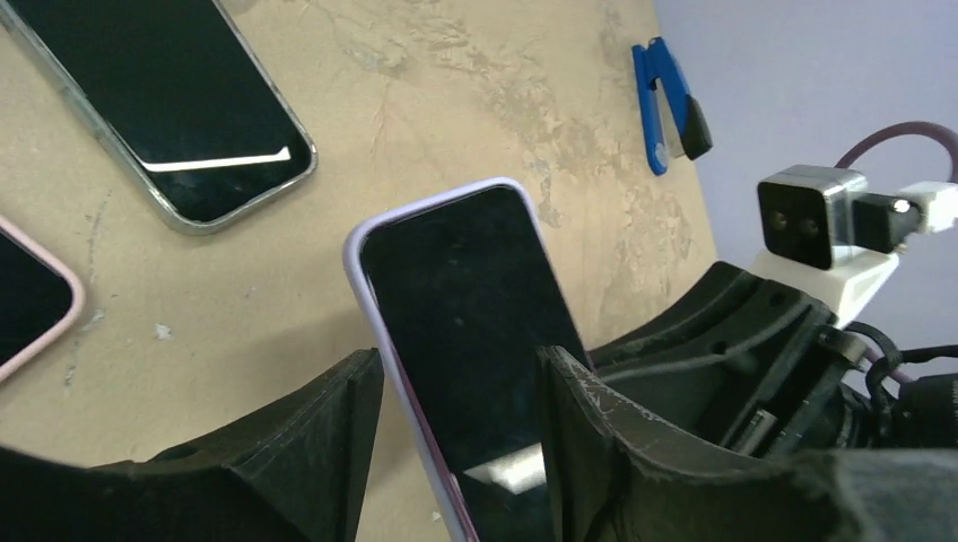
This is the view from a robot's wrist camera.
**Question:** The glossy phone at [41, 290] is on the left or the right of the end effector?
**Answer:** left

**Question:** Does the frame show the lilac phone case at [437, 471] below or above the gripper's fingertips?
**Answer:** below

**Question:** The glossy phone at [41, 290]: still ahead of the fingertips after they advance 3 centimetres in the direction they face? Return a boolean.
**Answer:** false

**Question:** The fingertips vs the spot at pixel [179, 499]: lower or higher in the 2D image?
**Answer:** higher

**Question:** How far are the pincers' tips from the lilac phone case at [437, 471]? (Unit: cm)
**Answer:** 4.7 centimetres

